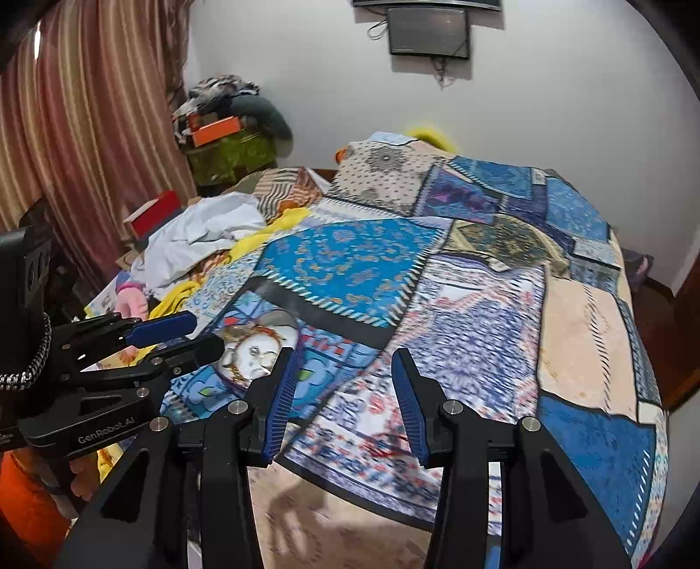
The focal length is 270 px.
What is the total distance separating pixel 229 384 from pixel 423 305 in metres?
0.231

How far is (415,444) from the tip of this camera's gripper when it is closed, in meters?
0.062

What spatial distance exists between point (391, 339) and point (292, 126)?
1711 mm

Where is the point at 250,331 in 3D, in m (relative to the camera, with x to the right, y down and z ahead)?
(-0.098, 0.045, 0.277)

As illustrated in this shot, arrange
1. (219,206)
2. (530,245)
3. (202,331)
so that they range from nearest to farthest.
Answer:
(202,331), (530,245), (219,206)

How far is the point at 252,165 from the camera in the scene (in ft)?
4.967

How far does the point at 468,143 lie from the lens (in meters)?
1.163

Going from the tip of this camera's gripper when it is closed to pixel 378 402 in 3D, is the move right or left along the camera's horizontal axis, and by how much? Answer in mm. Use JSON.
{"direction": "right", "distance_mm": 27}

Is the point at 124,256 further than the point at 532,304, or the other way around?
the point at 124,256

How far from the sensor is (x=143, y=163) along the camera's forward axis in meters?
1.260

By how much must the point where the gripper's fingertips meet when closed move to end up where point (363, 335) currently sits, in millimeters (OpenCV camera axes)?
(23, 12, 161)

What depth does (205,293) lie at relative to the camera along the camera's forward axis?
0.392m

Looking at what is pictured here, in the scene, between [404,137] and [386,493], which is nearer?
[386,493]

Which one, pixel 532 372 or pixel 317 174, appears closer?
pixel 532 372

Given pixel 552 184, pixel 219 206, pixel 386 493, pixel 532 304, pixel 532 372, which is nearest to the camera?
pixel 386 493

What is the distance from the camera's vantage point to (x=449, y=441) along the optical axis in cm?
6.5

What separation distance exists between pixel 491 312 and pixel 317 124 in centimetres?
163.4

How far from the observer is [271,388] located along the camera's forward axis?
0.088 meters

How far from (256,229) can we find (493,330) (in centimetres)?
71.6

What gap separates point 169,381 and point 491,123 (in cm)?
152.9

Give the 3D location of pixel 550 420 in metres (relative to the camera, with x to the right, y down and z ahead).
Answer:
(0.171, 0.107, 0.152)

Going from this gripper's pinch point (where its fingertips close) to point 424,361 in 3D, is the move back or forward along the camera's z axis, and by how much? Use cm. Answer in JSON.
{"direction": "forward", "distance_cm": 8.1}

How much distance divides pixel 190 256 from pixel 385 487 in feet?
2.435

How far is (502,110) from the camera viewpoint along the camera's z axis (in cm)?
94.1

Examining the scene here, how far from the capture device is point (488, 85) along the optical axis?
88.4 centimetres

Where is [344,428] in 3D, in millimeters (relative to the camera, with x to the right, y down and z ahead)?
(3, 103, 183)

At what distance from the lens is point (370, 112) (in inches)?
50.15
